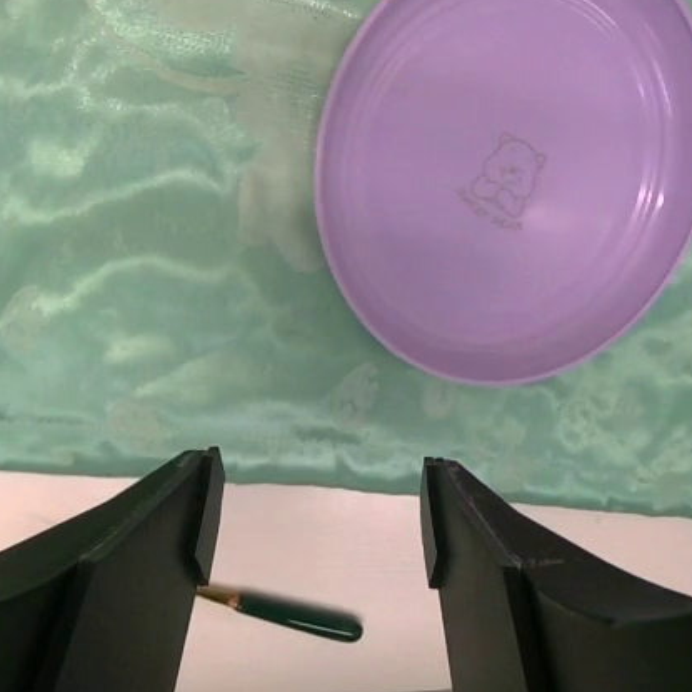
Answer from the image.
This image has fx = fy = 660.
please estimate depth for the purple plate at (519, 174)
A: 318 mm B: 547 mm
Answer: A: 318 mm
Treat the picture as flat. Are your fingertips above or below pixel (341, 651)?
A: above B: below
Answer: A: above
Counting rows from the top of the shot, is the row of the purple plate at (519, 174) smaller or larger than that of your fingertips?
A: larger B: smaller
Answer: B: smaller
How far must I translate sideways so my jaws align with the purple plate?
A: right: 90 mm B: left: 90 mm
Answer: A: right: 90 mm
